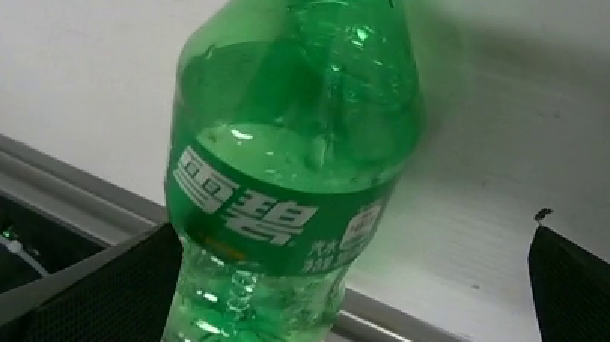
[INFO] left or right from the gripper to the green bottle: Left
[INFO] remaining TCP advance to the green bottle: 0.9 cm
